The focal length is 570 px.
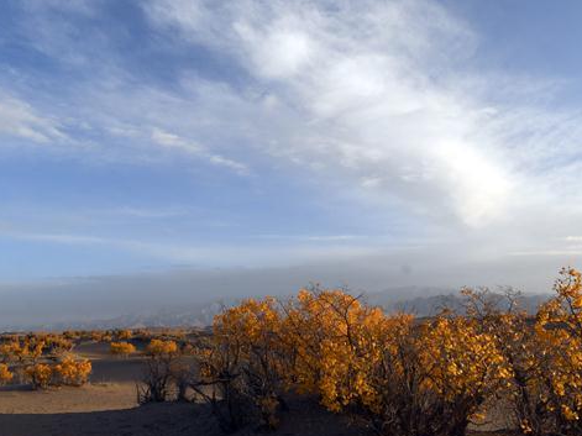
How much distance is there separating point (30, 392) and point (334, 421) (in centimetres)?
1836

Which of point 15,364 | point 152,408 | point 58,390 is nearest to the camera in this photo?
point 152,408

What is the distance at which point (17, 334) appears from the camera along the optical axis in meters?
57.8

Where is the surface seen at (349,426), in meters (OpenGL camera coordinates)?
(1.02, -3.86, -10.87)

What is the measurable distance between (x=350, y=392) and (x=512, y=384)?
2.26 m

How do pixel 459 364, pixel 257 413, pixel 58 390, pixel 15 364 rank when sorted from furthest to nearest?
pixel 15 364, pixel 58 390, pixel 257 413, pixel 459 364

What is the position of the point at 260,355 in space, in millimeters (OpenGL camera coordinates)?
(-718, -3006, -12556)

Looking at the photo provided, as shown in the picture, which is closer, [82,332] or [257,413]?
[257,413]

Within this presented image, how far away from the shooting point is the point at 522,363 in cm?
834

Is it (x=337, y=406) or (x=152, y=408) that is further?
(x=152, y=408)

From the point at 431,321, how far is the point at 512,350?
1.53m

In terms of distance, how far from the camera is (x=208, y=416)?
13.8 m

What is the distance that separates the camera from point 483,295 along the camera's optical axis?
29.6ft

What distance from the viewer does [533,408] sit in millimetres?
8397

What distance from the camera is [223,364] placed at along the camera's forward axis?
1279cm

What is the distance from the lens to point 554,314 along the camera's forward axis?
8.57 m

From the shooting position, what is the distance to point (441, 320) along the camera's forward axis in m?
8.93

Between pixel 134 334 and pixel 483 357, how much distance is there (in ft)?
156

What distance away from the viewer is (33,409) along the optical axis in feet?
64.8

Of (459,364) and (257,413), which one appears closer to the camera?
(459,364)

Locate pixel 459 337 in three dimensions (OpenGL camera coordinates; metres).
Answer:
(2.26, -1.65, -8.18)

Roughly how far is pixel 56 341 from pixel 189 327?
23.0 meters

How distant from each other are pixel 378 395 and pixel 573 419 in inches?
101
